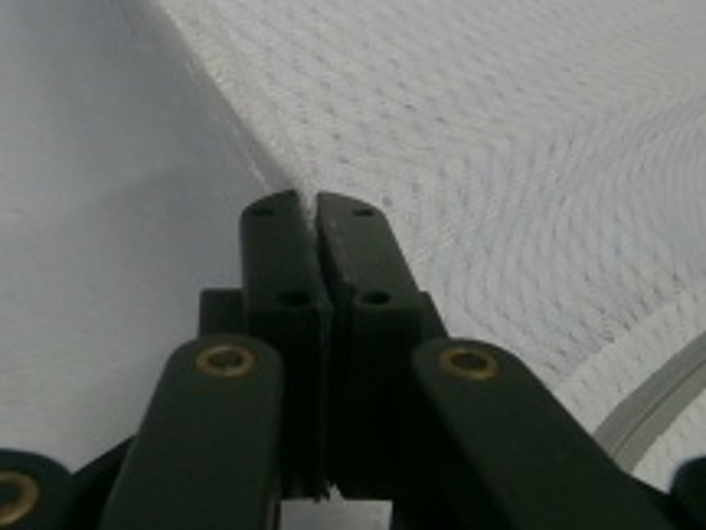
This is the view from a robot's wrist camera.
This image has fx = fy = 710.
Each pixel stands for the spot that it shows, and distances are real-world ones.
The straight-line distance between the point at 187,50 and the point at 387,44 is 0.06 m.
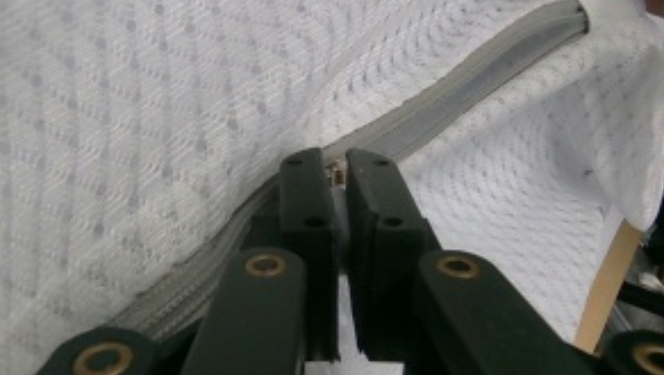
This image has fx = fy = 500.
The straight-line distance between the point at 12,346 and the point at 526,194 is 0.16 m.
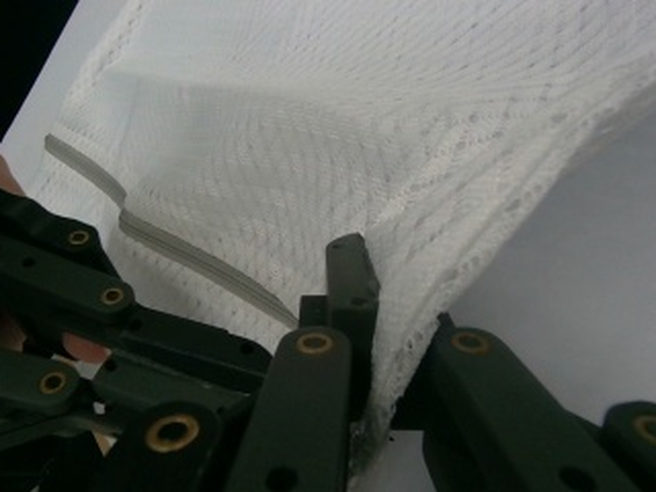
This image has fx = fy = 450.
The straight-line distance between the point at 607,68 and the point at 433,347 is 0.08 m.
